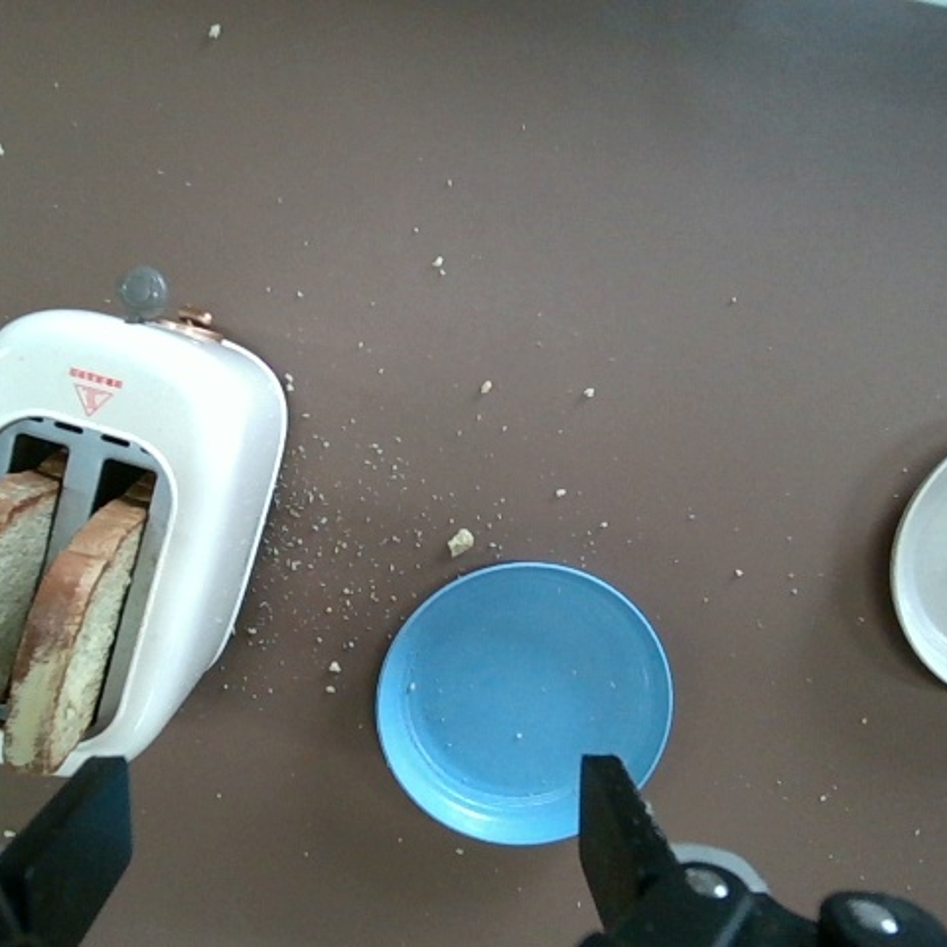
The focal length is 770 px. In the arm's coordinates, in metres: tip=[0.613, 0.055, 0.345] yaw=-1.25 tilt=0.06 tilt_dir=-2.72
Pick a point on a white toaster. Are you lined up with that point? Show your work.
White toaster: pixel (164, 399)
Where the gripper would land: (387, 498)
Gap right in the picture ~ -0.095 m
Gap up in the picture ~ 0.074 m
Picture right, in the arm's axes = (cos(yaw), sin(yaw)) = (cos(-1.25), sin(-1.25)) = (0.315, -0.949)
Picture up, in the arm's axes = (-sin(yaw), cos(yaw)) = (0.949, 0.315)
Move = gap right * picture right + gap up * picture up = -0.095 * (0.315, -0.949) + 0.074 * (0.949, 0.315) = (0.040, 0.113) m
New position = tip + move = (0.613, 0.055) + (0.040, 0.113) = (0.653, 0.168) m
Distance to move = sqrt(0.040**2 + 0.113**2) = 0.120 m
Lined up (within 0.02 m)? 0.120 >= 0.02, so no
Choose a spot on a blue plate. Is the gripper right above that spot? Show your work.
Blue plate: pixel (527, 669)
Where the gripper would land: (387, 498)
Gap right in the picture ~ 0.094 m
Gap up in the picture ~ -0.119 m
Picture right, in the arm's axes = (cos(yaw), sin(yaw)) = (cos(-1.25), sin(-1.25)) = (0.315, -0.949)
Picture up, in the arm's axes = (-sin(yaw), cos(yaw)) = (0.949, 0.315)
Move = gap right * picture right + gap up * picture up = 0.094 * (0.315, -0.949) + (-0.119) * (0.949, 0.315) = (-0.083, -0.127) m
New position = tip + move = (0.613, 0.055) + (-0.083, -0.127) = (0.530, -0.072) m
Distance to move = sqrt((-0.083)**2 + (-0.127)**2) = 0.152 m
Lined up (within 0.02 m)? 0.152 >= 0.02, so no
